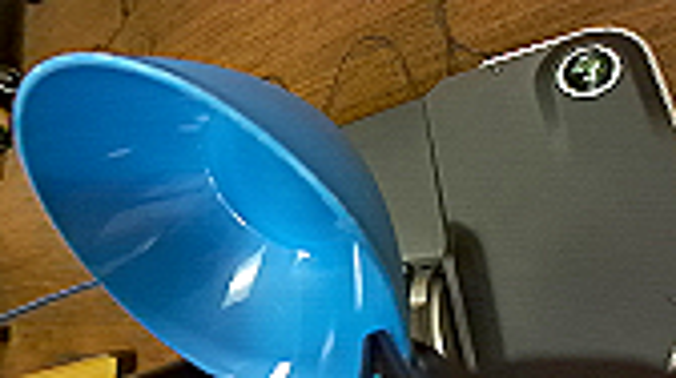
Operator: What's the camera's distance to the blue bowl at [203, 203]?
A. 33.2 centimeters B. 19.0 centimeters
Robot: B.
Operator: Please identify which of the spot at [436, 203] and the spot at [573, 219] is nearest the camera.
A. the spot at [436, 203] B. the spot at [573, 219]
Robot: B.
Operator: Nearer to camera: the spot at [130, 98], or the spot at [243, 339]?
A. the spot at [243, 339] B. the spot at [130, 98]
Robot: B.
